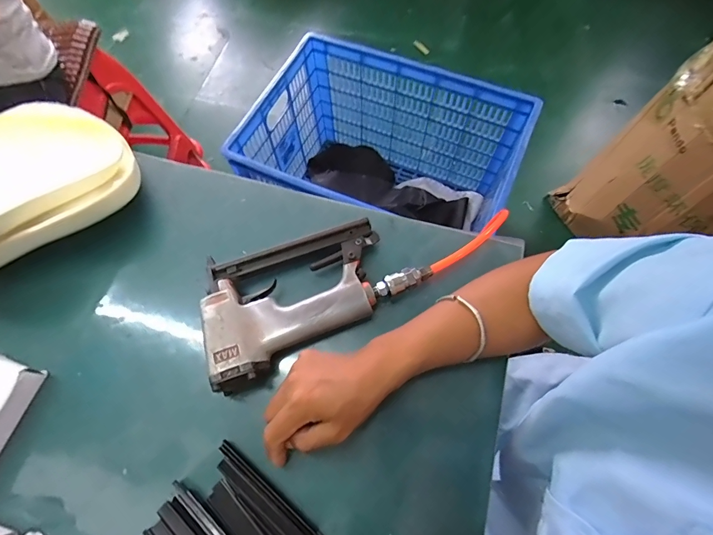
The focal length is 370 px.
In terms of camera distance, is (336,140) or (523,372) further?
(336,140)

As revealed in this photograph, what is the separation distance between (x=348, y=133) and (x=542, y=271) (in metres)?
1.157

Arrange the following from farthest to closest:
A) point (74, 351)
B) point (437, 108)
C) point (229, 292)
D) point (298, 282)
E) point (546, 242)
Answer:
point (546, 242), point (437, 108), point (74, 351), point (298, 282), point (229, 292)

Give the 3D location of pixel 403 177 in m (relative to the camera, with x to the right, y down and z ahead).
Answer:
(0.173, -0.330, 1.352)

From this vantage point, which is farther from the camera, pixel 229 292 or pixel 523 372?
pixel 523 372

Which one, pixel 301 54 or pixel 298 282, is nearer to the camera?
pixel 298 282

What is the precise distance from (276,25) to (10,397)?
2.056m

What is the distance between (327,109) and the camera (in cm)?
128.4

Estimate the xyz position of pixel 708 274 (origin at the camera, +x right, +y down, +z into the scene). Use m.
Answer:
(0.186, 0.004, 0.195)

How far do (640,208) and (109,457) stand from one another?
46.61 inches

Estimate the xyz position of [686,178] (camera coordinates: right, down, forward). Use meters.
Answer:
(0.711, -0.191, 0.792)

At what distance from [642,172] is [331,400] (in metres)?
1.010

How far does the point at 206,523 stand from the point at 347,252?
10.58 inches

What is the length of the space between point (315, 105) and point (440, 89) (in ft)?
1.470

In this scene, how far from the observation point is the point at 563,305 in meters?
0.274

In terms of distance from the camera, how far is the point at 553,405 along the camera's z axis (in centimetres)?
26.9

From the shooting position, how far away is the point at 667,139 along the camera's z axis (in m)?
0.849

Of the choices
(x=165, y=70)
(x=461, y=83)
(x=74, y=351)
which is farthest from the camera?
(x=165, y=70)

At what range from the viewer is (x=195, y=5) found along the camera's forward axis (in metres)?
2.075

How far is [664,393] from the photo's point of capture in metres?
0.184

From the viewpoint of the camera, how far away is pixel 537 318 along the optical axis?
314 mm

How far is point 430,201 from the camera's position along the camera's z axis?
126.0 centimetres

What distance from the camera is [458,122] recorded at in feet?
3.571
